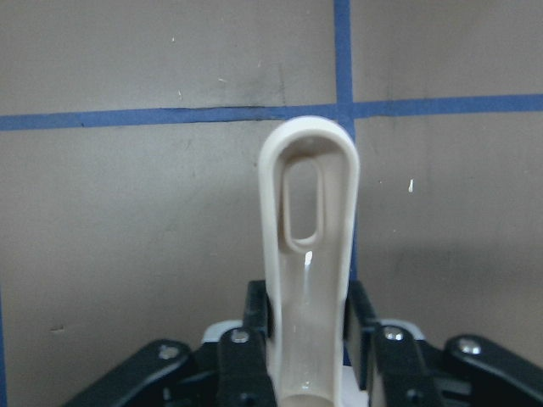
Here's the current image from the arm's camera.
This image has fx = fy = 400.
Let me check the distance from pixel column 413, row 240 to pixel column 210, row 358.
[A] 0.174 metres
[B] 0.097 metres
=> A
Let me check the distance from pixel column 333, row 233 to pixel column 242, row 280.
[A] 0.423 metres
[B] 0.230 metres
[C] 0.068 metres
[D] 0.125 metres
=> D
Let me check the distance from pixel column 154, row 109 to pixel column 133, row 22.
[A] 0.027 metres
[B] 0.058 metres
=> B
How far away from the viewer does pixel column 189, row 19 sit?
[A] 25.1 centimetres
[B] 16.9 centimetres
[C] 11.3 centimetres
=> A
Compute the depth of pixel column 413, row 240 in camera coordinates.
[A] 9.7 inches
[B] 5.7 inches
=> A
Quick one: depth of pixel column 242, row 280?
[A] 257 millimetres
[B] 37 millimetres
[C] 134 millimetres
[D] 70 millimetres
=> A
